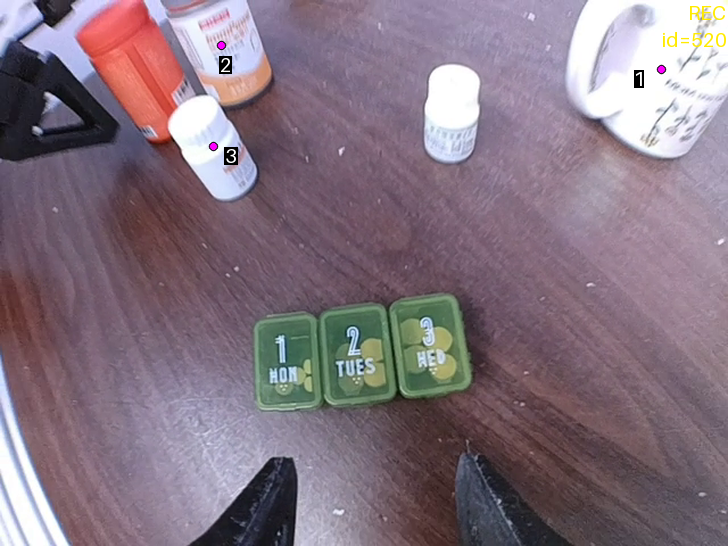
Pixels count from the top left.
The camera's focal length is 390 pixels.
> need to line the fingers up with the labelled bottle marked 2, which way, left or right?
left
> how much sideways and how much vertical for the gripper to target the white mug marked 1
right by 15.7 cm; up by 12.8 cm
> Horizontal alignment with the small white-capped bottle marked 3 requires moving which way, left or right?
left
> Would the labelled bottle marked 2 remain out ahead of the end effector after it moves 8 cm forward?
yes
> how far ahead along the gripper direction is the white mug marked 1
11.7 cm
